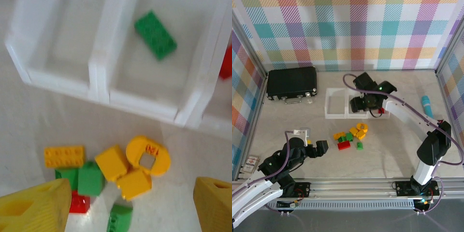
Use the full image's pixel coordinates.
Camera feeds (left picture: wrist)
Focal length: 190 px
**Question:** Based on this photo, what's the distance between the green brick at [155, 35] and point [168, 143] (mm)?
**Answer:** 157 mm

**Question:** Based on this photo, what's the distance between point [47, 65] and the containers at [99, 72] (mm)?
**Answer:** 131 mm

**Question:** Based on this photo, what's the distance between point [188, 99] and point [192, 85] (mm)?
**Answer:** 16 mm

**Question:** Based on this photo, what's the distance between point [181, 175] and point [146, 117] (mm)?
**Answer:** 101 mm

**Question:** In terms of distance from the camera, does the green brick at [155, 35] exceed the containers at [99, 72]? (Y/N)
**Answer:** Y

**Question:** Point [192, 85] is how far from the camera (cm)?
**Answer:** 21.1 cm

